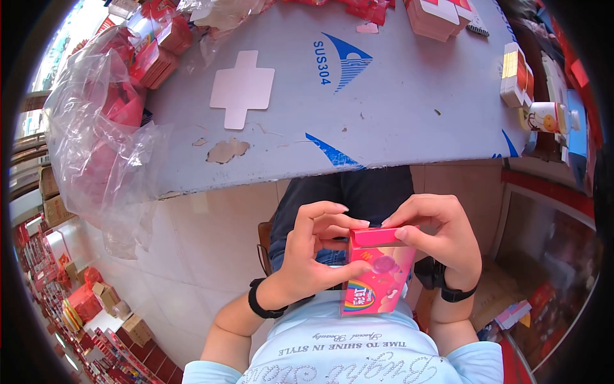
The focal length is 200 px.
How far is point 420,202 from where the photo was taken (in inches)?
6.46

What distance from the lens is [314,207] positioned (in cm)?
17.6

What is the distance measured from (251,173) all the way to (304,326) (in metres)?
0.224

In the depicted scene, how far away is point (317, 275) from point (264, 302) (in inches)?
3.91

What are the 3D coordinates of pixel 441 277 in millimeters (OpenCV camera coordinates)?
(189, 118, 216)

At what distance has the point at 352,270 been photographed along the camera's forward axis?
17.8cm

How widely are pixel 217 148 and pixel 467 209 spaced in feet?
4.519

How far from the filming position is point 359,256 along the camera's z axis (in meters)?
0.187

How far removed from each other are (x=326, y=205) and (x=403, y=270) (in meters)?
0.118

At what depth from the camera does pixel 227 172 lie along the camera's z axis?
0.277 meters

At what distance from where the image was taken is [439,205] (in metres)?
0.154

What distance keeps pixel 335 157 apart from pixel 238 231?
2.885 feet

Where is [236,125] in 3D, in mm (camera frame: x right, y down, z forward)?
(-104, -98, 257)

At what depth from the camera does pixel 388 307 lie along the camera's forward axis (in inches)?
8.51

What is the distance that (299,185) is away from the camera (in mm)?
429

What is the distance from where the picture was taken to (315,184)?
40.8cm

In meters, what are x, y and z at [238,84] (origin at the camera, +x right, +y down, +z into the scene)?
(-0.103, -0.159, 0.241)

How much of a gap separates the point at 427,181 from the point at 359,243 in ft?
3.198
